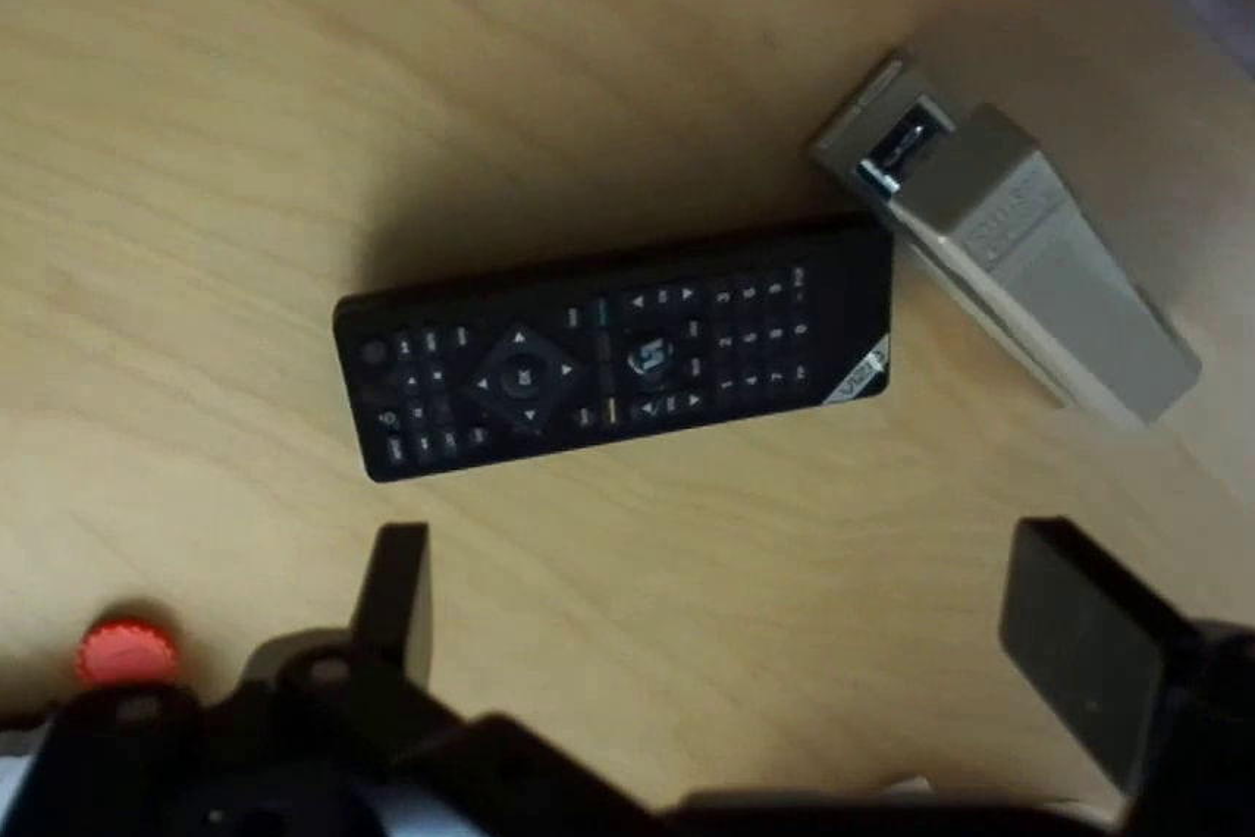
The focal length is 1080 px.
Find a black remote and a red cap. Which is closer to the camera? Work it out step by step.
Black remote: pixel (618, 347), depth ≈ 29.8 cm
Red cap: pixel (126, 657), depth ≈ 35.6 cm
Comparison: 29.8 < 35.6
Answer: black remote
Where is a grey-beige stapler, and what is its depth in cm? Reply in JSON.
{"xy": [1044, 260], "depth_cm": 28.0}
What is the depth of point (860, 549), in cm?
38.1
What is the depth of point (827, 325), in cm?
30.4
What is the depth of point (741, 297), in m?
0.296
